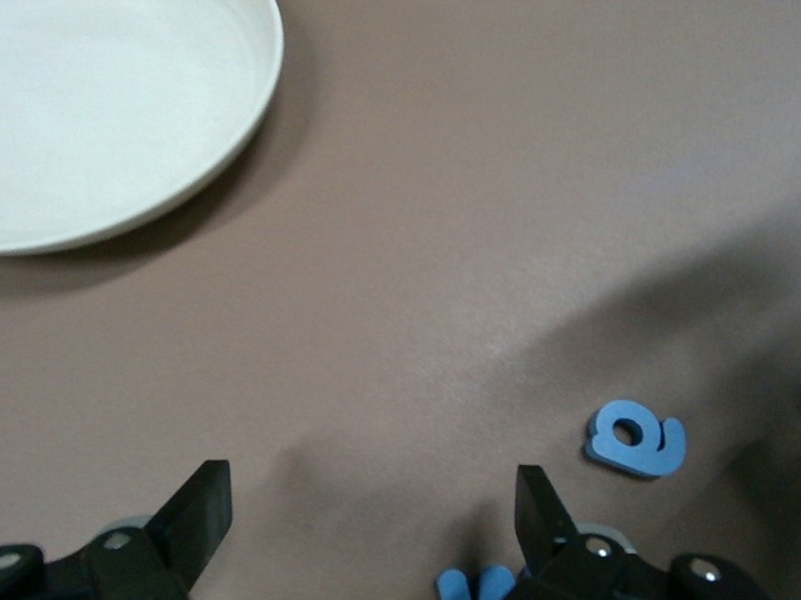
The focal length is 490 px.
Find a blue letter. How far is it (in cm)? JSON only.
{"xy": [636, 438], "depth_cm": 17.9}
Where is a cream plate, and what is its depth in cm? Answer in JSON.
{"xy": [113, 113], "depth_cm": 22.4}
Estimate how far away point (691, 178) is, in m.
0.23
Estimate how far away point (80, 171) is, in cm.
21.2
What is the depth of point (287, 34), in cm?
25.1
